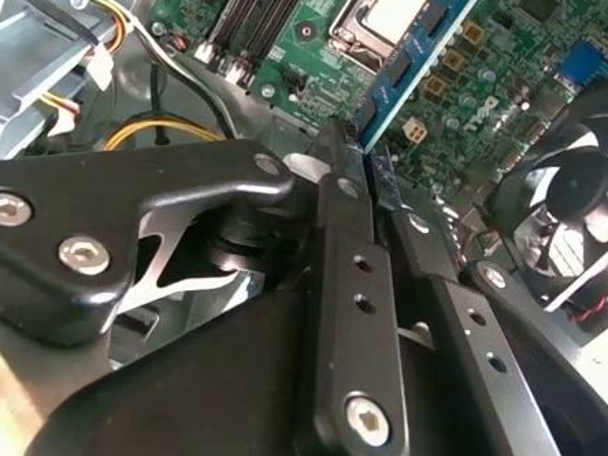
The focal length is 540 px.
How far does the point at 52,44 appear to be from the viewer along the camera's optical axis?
23.7cm

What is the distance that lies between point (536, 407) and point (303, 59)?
269mm

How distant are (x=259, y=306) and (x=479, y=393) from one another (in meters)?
0.035

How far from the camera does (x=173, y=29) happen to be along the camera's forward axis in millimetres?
305

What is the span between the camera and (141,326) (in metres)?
0.247

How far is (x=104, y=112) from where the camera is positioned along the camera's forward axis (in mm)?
342

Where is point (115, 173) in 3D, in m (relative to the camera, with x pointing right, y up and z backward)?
(-0.032, 0.009, -0.093)

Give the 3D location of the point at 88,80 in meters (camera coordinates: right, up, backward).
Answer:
(-0.131, 0.090, -0.325)

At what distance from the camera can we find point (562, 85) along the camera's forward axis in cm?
32.4

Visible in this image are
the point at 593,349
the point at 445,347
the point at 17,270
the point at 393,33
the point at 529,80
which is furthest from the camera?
the point at 529,80

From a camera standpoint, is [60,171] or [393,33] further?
[393,33]

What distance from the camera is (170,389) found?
0.068 m

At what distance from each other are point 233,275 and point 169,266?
0.044 ft

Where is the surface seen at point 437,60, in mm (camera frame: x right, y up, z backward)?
(78, 97, -309)

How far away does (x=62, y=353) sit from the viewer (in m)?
0.074

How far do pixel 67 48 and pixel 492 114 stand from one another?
246 millimetres

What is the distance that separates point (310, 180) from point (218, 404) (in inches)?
2.81

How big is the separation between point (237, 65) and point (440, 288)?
0.778 feet

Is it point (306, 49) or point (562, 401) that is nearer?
point (562, 401)

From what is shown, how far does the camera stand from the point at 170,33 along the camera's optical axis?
0.305m

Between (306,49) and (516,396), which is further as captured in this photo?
(306,49)

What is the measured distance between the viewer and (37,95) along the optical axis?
206 millimetres

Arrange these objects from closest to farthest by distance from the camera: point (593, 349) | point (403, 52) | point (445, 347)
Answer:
1. point (445, 347)
2. point (403, 52)
3. point (593, 349)
